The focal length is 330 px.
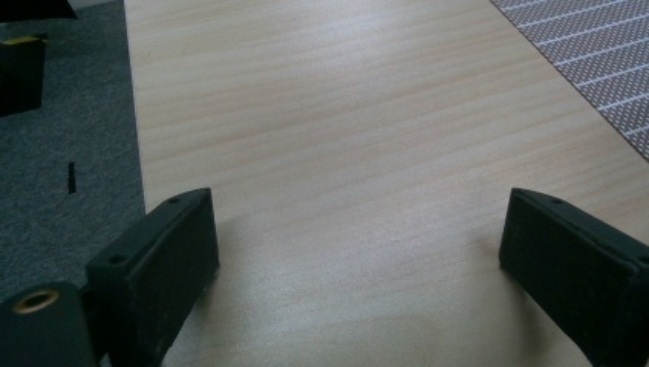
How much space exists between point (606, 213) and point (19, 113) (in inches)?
53.63

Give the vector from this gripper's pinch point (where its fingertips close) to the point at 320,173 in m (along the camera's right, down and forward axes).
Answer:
(-0.011, -0.011, 0.000)

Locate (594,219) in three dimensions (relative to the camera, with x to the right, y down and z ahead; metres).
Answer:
(0.055, 0.007, 0.067)

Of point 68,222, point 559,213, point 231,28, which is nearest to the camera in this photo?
point 559,213

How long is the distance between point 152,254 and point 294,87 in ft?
0.297

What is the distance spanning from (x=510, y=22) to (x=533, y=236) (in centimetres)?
12.2

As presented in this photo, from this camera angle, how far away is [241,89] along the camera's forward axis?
132mm

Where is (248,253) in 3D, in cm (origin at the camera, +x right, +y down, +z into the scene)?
(-2.3, 2.1, 10.1)

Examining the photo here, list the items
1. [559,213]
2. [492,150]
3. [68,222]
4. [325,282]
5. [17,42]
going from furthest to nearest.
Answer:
[17,42] > [68,222] > [492,150] > [325,282] > [559,213]

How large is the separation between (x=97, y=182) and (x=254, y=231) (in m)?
0.969

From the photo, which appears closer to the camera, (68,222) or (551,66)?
(551,66)

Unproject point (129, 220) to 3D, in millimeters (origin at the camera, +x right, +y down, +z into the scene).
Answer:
(-488, 94, 825)

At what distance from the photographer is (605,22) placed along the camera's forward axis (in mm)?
151

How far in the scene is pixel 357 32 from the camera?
148 mm

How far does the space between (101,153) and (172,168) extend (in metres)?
0.989

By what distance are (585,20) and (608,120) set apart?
60mm

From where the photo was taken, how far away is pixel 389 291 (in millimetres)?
95

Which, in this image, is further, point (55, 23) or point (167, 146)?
point (55, 23)

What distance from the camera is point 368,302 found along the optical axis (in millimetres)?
94

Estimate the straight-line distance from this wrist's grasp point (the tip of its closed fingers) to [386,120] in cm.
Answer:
3.6

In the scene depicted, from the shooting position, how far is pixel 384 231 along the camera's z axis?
10.4cm

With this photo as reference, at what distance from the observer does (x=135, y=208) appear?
33.07 inches

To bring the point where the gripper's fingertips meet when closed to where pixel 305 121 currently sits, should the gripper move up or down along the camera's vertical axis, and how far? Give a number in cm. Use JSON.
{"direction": "up", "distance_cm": 3.1}

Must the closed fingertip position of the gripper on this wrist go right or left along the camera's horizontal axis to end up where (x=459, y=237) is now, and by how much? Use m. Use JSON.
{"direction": "right", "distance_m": 0.032}

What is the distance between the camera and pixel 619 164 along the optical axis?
115 mm

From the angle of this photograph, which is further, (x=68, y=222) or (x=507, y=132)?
(x=68, y=222)

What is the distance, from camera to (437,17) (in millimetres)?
153
